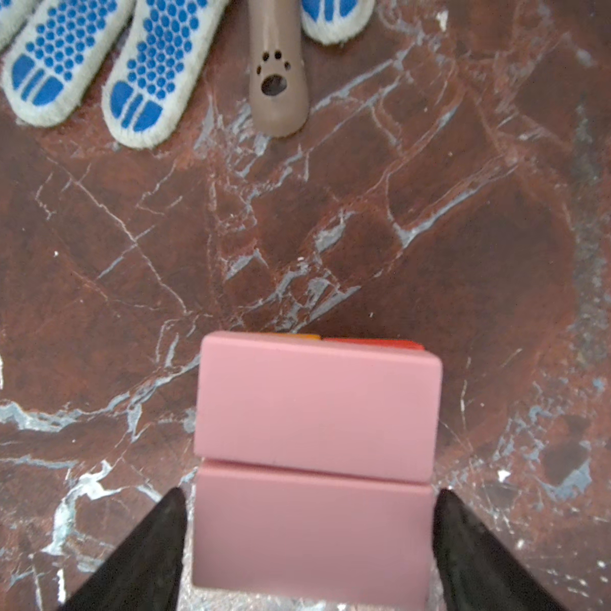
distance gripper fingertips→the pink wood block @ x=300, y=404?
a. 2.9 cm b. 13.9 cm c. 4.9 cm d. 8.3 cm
a
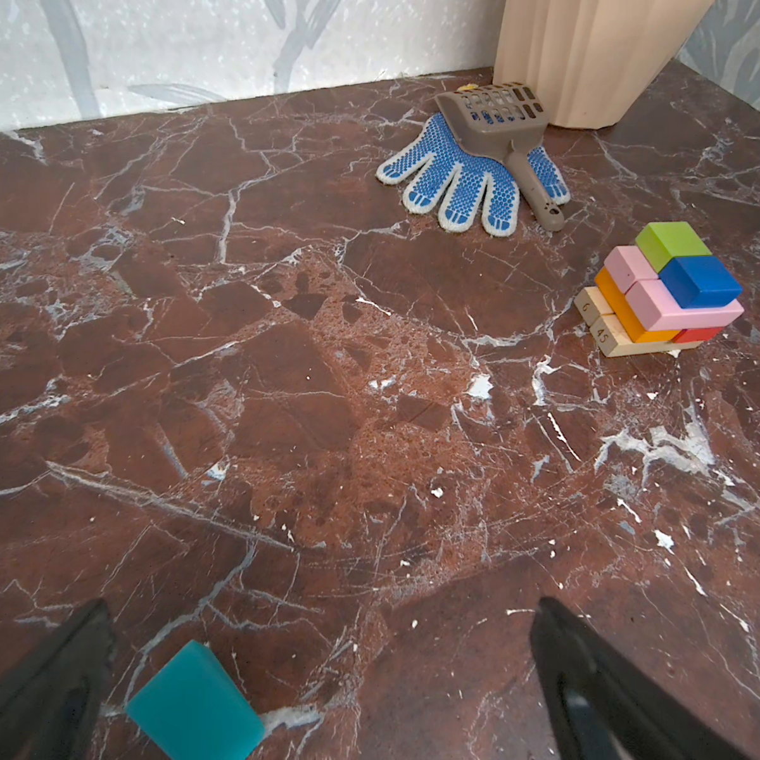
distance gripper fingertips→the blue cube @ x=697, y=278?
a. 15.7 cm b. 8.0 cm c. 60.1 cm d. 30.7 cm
d
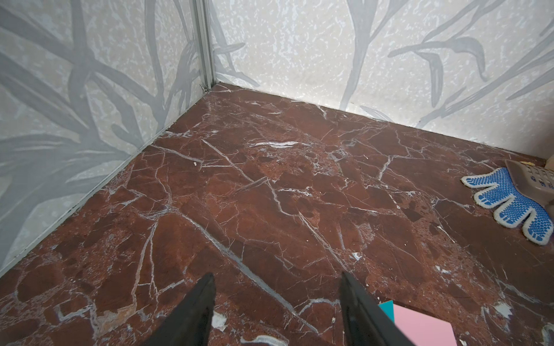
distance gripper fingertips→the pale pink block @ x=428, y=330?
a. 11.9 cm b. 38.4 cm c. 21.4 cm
c
